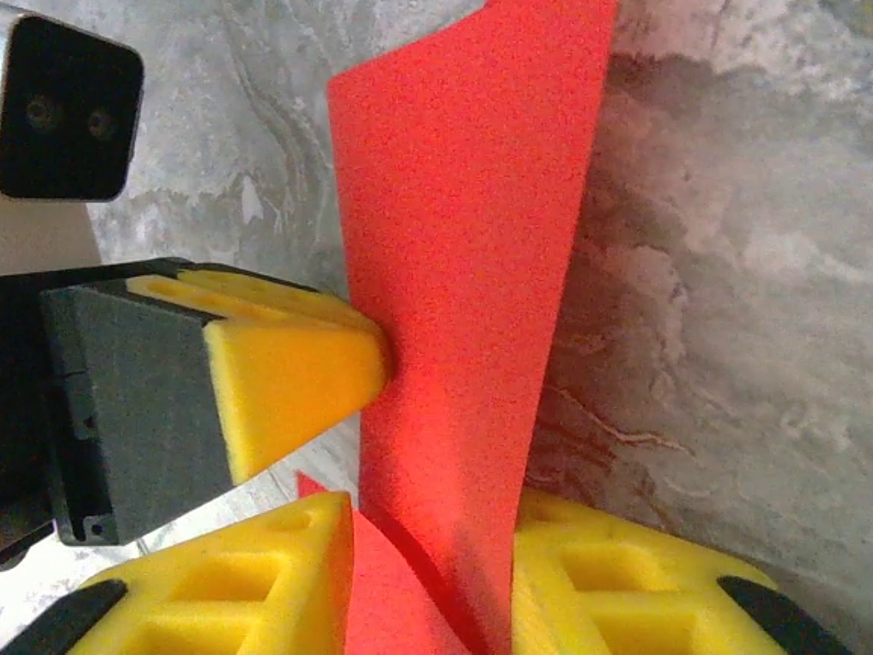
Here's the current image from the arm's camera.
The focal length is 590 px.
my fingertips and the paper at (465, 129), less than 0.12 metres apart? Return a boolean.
True
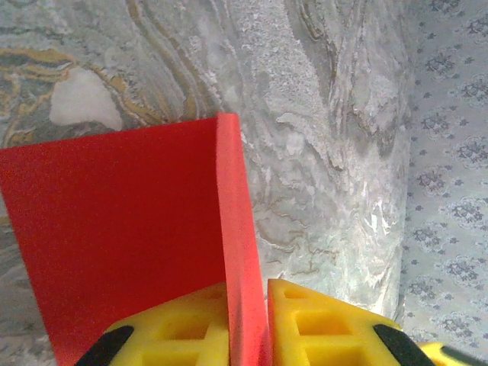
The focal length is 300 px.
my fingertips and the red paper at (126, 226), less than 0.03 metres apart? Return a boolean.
False
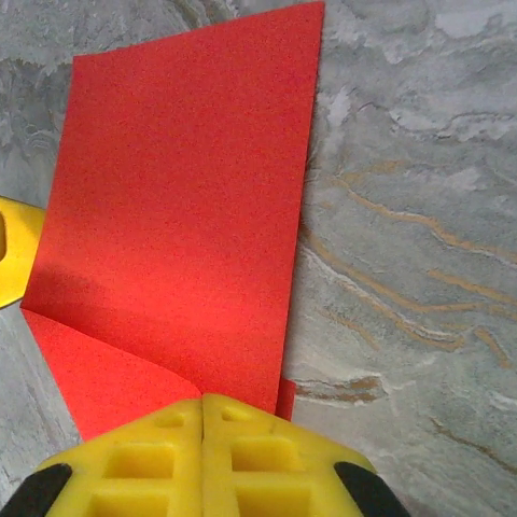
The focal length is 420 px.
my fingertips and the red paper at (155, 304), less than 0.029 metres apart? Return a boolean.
False
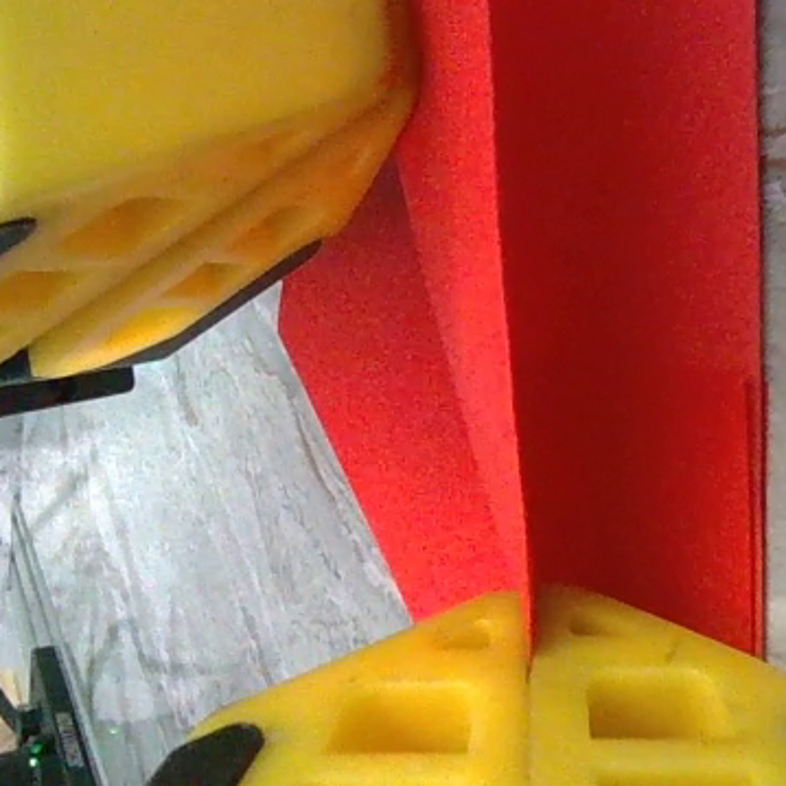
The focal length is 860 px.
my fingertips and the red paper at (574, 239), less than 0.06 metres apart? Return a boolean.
True
